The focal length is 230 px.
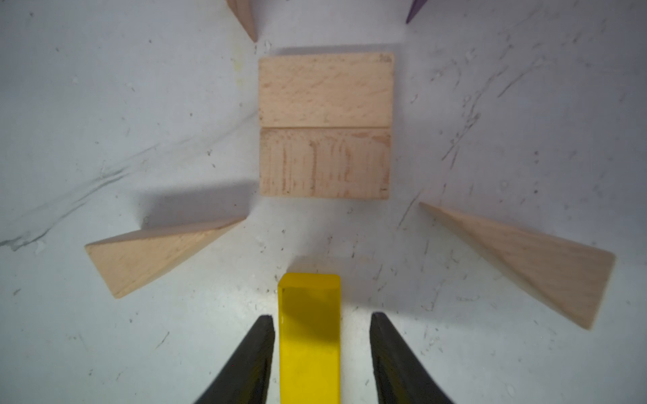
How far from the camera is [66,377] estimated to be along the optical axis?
145 mm

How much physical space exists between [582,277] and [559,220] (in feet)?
0.119

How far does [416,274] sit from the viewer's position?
0.381 ft

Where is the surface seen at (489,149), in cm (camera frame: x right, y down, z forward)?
(8.1, -2.2, 10.8)

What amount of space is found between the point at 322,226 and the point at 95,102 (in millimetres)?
144

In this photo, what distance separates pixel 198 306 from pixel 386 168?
0.412ft

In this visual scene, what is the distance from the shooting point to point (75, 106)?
0.130 m

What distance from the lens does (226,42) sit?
11.8 cm

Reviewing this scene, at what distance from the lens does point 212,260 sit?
127mm

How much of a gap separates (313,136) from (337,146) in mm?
12

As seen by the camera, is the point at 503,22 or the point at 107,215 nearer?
the point at 503,22

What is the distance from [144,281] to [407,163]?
0.440 ft

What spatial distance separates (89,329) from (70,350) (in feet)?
0.065

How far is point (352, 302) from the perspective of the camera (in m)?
0.121

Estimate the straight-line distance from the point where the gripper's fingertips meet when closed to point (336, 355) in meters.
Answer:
0.020

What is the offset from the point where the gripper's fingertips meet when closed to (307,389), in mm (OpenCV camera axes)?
(-6, 33, 11)

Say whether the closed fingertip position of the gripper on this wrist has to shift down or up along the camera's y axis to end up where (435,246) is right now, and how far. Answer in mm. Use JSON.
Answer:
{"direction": "up", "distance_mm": 28}

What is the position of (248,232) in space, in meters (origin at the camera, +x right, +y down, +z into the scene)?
(-0.039, 0.017, 0.124)

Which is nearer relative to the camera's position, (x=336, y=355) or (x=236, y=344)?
(x=336, y=355)

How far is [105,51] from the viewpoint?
0.413 feet

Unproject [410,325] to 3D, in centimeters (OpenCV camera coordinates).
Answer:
(4.7, 6.2, 11.8)

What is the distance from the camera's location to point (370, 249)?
11.8cm

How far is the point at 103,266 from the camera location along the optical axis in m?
0.102

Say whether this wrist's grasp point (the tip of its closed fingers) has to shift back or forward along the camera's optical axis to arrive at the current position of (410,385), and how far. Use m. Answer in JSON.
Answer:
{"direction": "back", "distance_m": 0.035}
